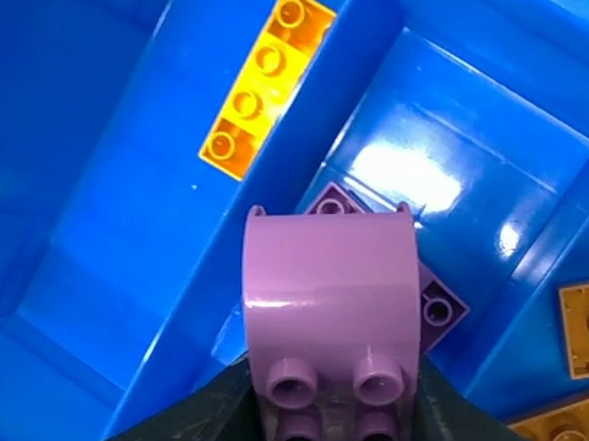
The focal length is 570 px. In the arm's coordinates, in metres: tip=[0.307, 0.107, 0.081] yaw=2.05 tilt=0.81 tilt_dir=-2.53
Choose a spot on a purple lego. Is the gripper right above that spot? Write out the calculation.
Purple lego: at (330, 279)
Spot straight below the gripper: (338, 363)
Gap right in the image ≈ 0.007 m
Gap up in the image ≈ 0.024 m
Image right, in the arm's axes = (cos(yaw), sin(yaw)) = (cos(2.05), sin(2.05)) = (-0.461, 0.887)
Image up, in the arm's axes = (-sin(yaw), cos(yaw)) = (-0.887, -0.461)
Move = gap right × image right + gap up × image up = 0.007 × (-0.461, 0.887) + 0.024 × (-0.887, -0.461) = (-0.025, -0.005) m
Target = tip + move = (0.307, 0.107) + (-0.025, -0.005) = (0.282, 0.102) m
Distance to move = √((-0.025)² + (-0.005)²) = 0.025 m
Lined up (within 0.02 m)? 0.025 ≥ 0.02, so no
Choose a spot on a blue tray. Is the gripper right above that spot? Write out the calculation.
Blue tray: at (566, 136)
Spot straight below the gripper: (338, 363)
Gap right in the image ≈ 0.067 m
Gap up in the image ≈ 0.068 m
Image right, in the arm's axes = (cos(yaw), sin(yaw)) = (cos(2.05), sin(2.05)) = (-0.461, 0.887)
Image up, in the arm's axes = (-sin(yaw), cos(yaw)) = (-0.887, -0.461)
Move = gap right × image right + gap up × image up = 0.067 × (-0.461, 0.887) + 0.068 × (-0.887, -0.461) = (-0.091, 0.028) m
Target = tip + move = (0.307, 0.107) + (-0.091, 0.028) = (0.216, 0.135) m
Distance to move = √((-0.091)² + 0.028²) = 0.095 m
Lined up (within 0.02 m)? 0.095 ≥ 0.02, so no
